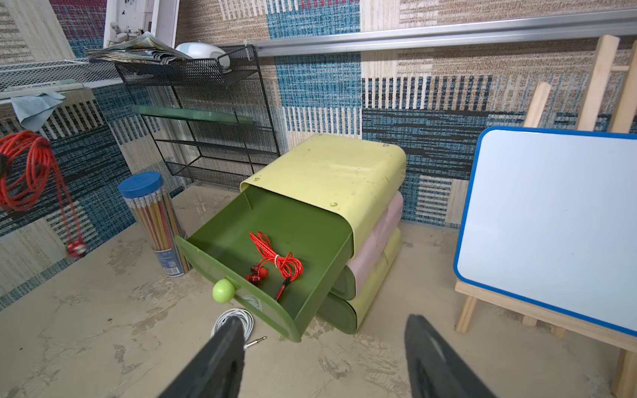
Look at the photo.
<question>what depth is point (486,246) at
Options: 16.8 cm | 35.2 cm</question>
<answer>35.2 cm</answer>
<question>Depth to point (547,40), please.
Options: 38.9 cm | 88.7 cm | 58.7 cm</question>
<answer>38.9 cm</answer>
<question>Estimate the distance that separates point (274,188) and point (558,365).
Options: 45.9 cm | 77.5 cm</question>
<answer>45.9 cm</answer>
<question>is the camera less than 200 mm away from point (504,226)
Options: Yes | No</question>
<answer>No</answer>
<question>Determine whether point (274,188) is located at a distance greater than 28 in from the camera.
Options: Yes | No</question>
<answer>No</answer>
